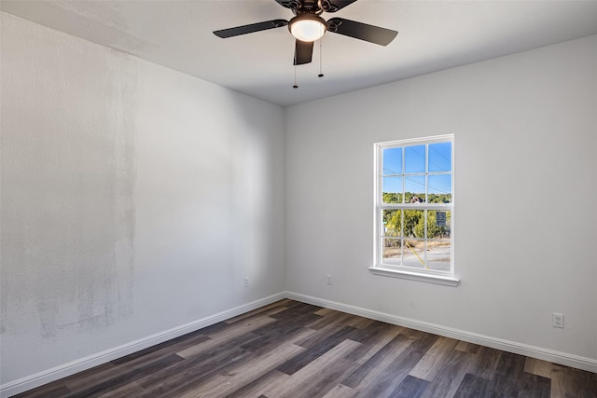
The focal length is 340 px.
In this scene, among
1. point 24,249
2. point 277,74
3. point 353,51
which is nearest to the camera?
point 24,249

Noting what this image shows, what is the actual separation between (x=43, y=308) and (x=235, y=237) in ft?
6.41

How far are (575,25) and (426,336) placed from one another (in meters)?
2.94

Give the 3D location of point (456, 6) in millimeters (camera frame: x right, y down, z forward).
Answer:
(1063, -1298, 2266)

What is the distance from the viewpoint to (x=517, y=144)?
3.02 m

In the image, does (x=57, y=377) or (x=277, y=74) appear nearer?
(x=57, y=377)

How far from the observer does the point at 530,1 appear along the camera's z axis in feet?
7.26

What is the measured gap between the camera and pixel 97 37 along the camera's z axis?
108 inches

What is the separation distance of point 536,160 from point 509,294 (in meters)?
1.21

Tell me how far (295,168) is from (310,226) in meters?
0.83

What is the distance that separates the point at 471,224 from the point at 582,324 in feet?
3.71

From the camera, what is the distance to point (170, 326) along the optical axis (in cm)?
337

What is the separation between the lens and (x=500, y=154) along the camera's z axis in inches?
122

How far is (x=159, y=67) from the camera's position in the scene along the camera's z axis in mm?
3277

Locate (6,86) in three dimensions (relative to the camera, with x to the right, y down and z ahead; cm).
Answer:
(-206, -80, 238)

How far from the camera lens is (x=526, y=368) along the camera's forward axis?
2.74m

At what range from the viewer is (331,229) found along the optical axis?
14.1 feet

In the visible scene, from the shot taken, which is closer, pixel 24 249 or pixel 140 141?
pixel 24 249

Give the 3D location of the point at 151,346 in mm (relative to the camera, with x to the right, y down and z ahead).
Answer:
(-1393, 1397, 3195)

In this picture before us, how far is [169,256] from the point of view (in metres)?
3.36

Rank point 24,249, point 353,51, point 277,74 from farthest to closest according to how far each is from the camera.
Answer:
point 277,74, point 353,51, point 24,249

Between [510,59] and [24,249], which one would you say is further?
[510,59]

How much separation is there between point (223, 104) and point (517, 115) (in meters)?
3.00
